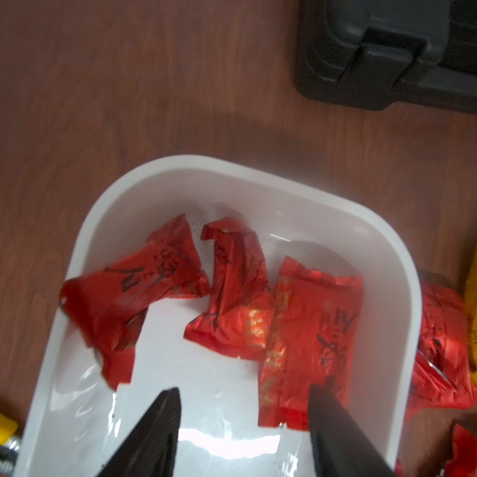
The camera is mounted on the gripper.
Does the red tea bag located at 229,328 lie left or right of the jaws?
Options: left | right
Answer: left
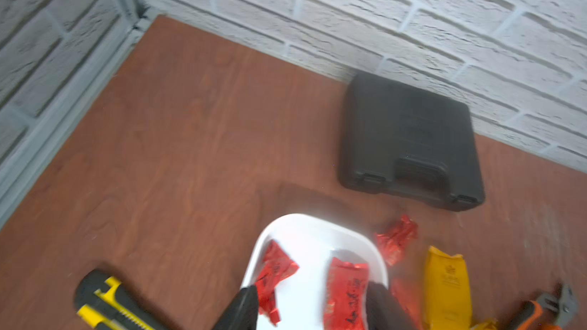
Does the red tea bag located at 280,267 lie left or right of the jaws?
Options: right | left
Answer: left
